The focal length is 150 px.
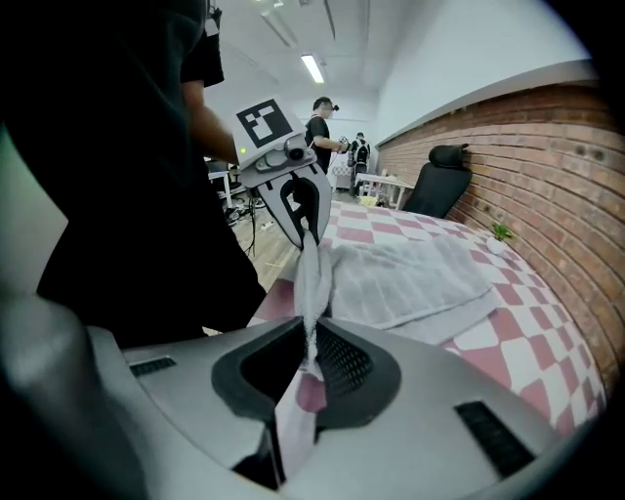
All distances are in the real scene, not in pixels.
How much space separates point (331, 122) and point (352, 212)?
4309mm

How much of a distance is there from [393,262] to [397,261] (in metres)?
0.012

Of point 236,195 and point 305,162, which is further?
point 236,195

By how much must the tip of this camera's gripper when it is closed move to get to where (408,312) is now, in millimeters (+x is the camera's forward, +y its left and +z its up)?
(40, -118, -24)

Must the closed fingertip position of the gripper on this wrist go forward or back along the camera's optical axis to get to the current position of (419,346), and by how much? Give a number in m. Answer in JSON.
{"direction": "back", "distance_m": 0.055}

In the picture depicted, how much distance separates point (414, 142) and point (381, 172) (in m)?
1.634

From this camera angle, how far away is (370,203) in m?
1.101

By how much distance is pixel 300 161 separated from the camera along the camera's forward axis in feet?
0.585

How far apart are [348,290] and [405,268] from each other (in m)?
0.108

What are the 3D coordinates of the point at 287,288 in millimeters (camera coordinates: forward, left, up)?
(187, 34, -54)

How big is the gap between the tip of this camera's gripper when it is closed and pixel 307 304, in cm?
1.6

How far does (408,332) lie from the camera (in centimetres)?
13.6

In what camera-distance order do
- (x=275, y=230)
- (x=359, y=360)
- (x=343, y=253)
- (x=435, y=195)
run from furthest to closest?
(x=275, y=230) > (x=435, y=195) > (x=343, y=253) > (x=359, y=360)

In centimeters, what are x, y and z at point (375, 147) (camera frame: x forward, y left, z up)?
(314.4, -155.3, 249.4)

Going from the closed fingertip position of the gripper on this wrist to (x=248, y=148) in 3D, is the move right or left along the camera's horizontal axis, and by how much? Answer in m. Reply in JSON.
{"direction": "left", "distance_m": 0.065}

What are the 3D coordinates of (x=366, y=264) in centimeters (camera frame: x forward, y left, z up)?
(20.9, -7.8, -2.5)

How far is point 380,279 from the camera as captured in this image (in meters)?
0.184

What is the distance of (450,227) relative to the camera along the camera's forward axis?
41.7 cm

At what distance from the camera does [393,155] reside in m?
2.108

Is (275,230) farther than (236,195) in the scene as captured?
No

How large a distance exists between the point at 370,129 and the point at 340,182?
1600mm

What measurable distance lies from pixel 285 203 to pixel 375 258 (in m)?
0.154

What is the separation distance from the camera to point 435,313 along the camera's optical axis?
0.143 metres

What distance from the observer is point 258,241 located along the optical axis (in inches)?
67.65

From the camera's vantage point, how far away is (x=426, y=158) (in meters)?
1.103

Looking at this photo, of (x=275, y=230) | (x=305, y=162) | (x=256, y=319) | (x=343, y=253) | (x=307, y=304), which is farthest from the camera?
(x=275, y=230)

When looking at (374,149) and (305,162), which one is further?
(374,149)
